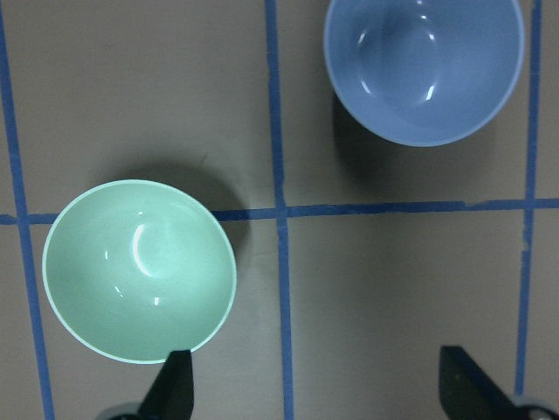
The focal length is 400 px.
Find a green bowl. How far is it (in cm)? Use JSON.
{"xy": [141, 275], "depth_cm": 38.3}
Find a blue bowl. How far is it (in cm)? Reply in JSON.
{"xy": [424, 70], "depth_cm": 36.0}
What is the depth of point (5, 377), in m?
0.400
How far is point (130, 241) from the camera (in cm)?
37.6
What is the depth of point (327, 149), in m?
0.377
